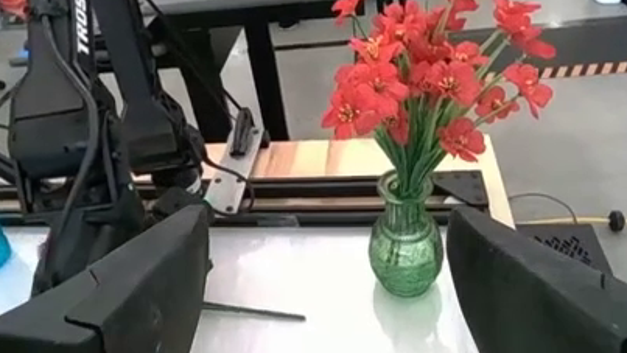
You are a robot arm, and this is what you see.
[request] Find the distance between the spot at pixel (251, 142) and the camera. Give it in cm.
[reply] 74.1 centimeters
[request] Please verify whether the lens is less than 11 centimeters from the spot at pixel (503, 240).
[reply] yes
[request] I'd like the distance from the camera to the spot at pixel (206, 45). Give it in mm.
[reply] 973 millimeters
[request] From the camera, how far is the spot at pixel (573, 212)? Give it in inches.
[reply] 68.1 inches
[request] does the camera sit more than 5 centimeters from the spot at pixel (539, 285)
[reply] yes
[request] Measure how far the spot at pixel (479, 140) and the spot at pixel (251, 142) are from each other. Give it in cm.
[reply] 44.4 centimeters
